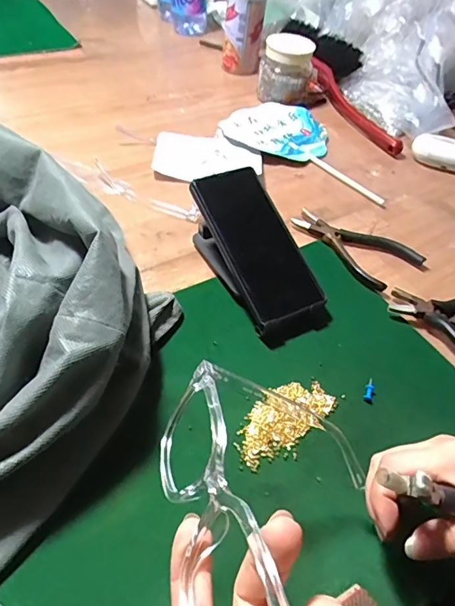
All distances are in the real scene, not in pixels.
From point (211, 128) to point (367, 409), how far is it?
18.56 inches

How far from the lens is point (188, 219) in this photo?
511 mm

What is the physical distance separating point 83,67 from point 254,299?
0.58 metres

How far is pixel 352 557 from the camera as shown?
300 mm

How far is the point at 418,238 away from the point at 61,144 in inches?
18.79

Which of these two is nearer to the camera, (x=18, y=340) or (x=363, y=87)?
(x=18, y=340)

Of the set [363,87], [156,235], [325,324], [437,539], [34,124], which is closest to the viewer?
[437,539]

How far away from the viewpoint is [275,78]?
693 mm

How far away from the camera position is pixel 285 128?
67.0cm

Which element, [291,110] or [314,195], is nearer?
[314,195]

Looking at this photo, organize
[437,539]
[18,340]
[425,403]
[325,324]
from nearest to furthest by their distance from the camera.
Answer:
[437,539]
[18,340]
[425,403]
[325,324]

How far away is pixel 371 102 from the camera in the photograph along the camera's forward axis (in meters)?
0.72

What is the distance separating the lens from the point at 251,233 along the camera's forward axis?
16.99 inches

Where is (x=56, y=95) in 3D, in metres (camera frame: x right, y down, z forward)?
(-0.259, -0.313, 0.685)

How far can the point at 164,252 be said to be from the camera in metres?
0.48

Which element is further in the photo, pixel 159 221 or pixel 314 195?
pixel 314 195

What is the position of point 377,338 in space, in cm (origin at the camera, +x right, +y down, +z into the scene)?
(14.3, 3.4, 42.9)

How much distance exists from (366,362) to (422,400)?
56 millimetres

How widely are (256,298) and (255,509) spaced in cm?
17.7

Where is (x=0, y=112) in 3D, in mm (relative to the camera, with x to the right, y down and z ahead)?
(-326, -274, 651)

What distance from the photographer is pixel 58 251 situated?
36.8 cm

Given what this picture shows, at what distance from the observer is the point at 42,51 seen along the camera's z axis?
0.79 m

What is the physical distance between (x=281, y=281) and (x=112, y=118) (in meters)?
0.39
